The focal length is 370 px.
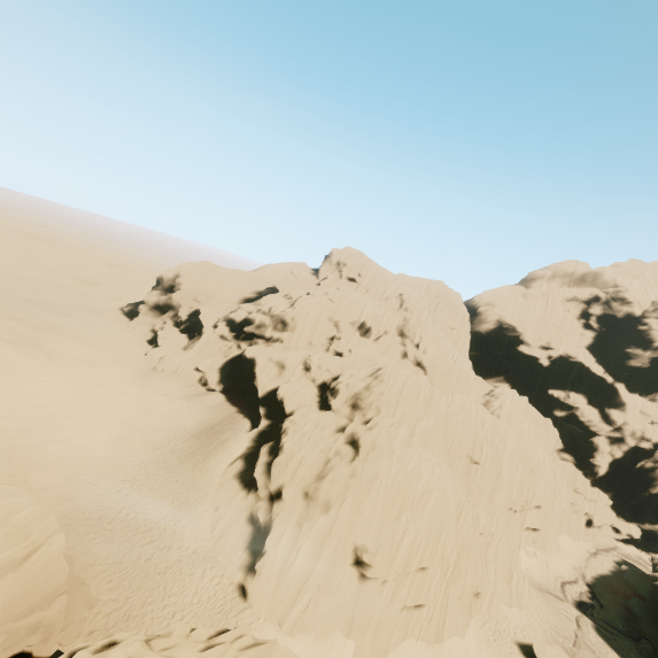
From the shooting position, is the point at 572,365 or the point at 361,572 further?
the point at 572,365

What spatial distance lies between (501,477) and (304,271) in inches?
1739

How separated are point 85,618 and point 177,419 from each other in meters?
21.5

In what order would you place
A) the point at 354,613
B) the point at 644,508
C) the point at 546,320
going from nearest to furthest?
1. the point at 354,613
2. the point at 644,508
3. the point at 546,320

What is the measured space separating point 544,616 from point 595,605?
8873 mm

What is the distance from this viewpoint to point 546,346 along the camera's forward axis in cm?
6520

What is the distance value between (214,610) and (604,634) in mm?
36586

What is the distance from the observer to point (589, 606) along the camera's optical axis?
38.8 m

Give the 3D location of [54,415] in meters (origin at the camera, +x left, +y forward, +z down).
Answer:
(22.59, 29.83, 7.05)

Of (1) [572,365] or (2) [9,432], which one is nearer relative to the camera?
(2) [9,432]

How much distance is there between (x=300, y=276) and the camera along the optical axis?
6595cm

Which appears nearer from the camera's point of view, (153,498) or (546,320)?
(153,498)

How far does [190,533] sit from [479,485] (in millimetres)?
28280

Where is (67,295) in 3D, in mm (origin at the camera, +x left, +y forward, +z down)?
(56513, 77221, -7225)

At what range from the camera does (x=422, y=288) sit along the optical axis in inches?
2724

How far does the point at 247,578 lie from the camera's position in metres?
23.2

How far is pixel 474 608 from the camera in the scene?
3249cm

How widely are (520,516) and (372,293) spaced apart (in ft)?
116

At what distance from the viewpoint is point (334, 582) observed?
24.4 metres

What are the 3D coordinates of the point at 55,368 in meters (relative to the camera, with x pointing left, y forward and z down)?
(27.05, 35.68, 3.83)

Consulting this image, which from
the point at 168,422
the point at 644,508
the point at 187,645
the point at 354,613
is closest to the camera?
the point at 187,645

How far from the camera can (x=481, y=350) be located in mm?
69846

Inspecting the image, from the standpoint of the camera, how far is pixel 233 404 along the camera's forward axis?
44784 millimetres
